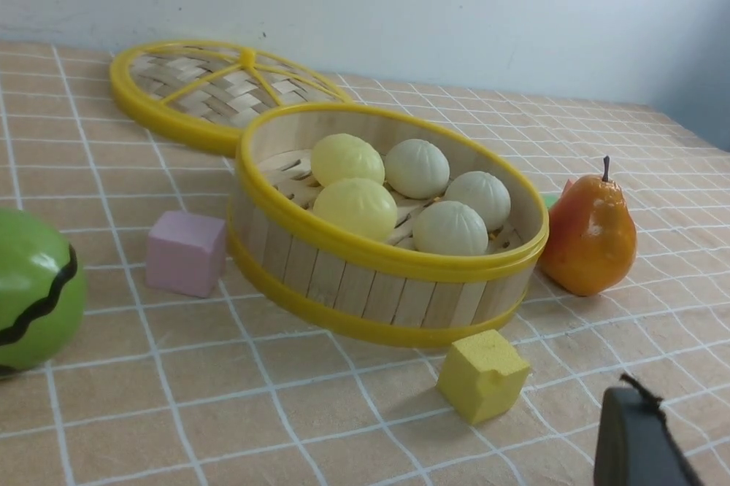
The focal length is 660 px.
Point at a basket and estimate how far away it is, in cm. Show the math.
Pixel: (396, 296)
Opposite edges: (238, 179), (531, 276)
Size in the image = sqrt((531 - 238)**2 + (276 - 179)**2) = 309 px
Actual size ~ 19.6 cm
Depth = focal length * actual size / size in the image = 660 * 19.6 / 309 = 41.9 cm
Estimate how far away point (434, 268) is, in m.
0.38
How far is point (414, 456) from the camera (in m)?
0.33
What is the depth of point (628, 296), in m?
0.55
